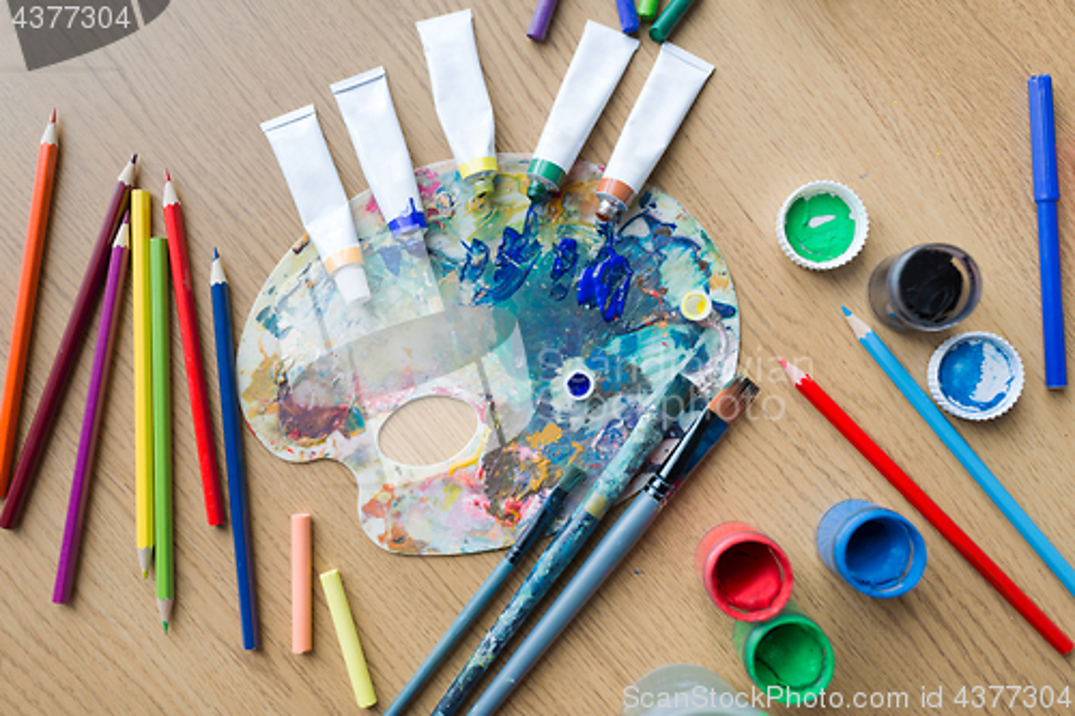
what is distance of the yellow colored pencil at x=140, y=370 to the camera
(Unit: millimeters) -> Roughly 312 millimeters from the viewpoint.
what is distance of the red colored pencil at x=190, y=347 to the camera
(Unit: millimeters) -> Roughly 311 millimeters from the viewpoint.
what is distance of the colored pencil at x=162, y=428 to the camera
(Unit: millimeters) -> Roughly 312 millimeters from the viewpoint.
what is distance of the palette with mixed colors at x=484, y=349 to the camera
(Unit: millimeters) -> Roughly 310 millimeters from the viewpoint.
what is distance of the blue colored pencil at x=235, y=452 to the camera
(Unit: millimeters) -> Roughly 309 millimeters from the viewpoint.
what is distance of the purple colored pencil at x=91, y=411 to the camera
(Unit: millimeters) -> Roughly 312 millimeters from the viewpoint.
